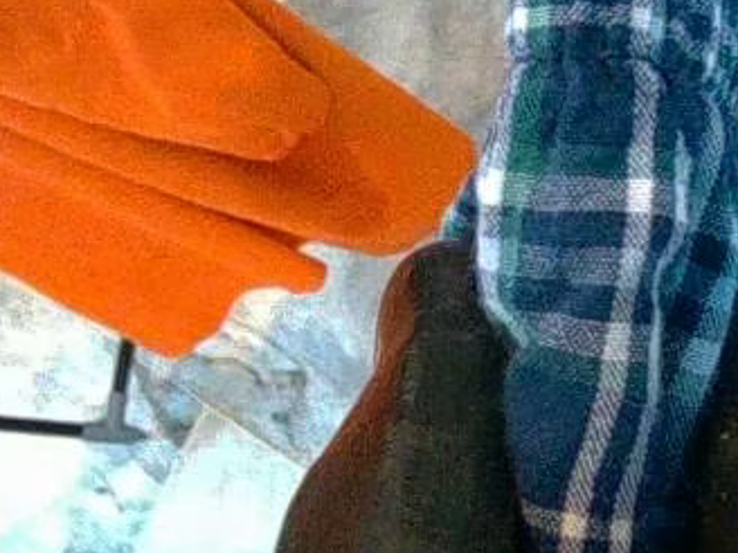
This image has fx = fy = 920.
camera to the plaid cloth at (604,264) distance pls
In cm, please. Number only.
6.3
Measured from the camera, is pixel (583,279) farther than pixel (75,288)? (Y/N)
N
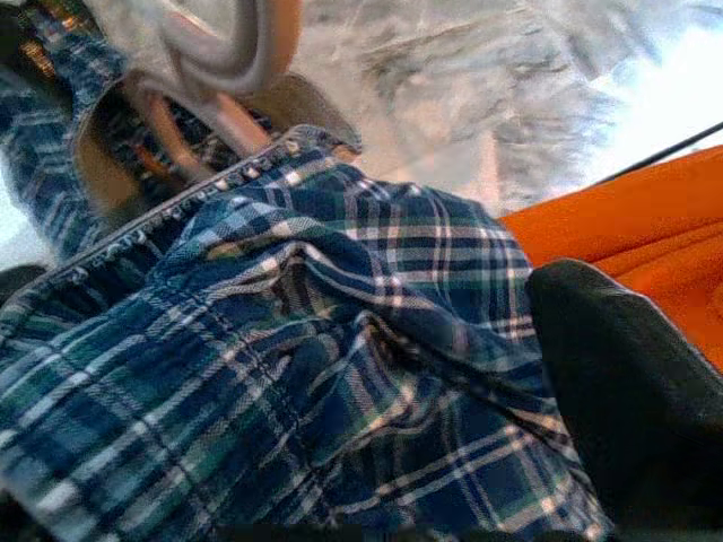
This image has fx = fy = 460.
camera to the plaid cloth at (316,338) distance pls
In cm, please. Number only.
11.0
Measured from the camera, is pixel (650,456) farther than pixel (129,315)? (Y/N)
N
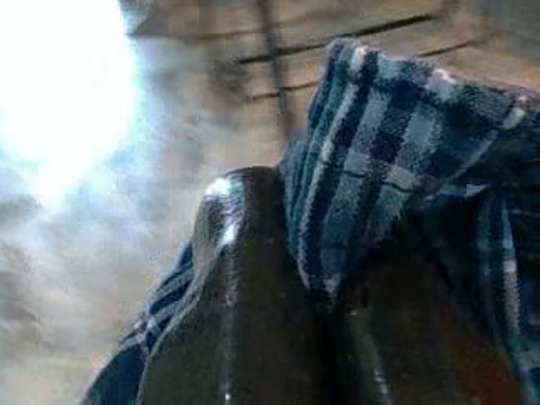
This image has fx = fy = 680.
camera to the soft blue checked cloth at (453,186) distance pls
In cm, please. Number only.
7.7
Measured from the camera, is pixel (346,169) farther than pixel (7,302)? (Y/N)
N
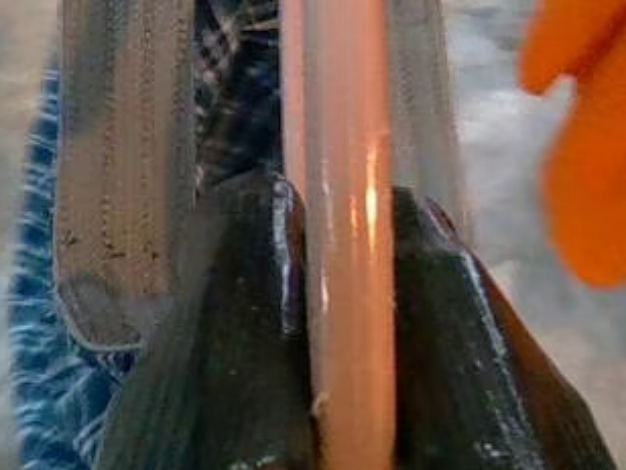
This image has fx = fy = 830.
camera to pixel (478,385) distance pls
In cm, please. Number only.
6.2
